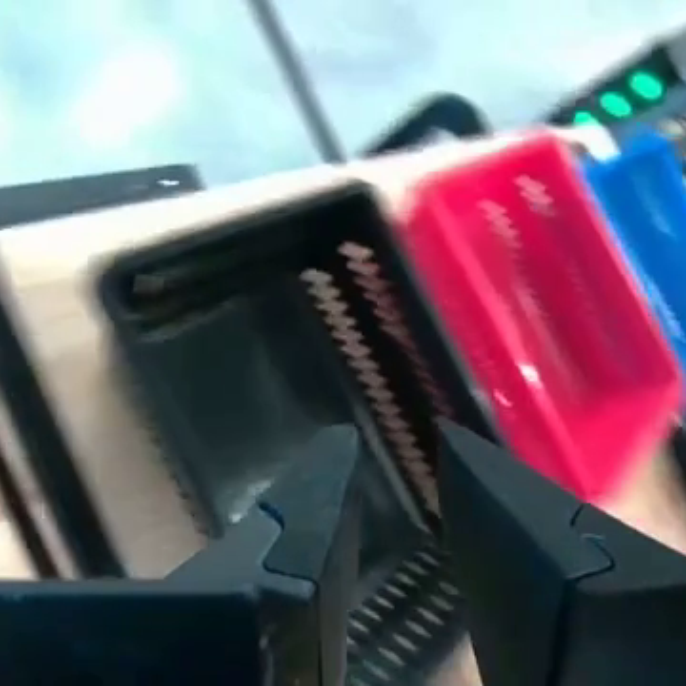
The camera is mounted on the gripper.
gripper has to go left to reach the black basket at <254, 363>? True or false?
True.
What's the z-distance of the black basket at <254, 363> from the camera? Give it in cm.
24.6 cm.
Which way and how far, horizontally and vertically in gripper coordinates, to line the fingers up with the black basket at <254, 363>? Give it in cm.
Left by 4.9 cm and down by 3.4 cm.
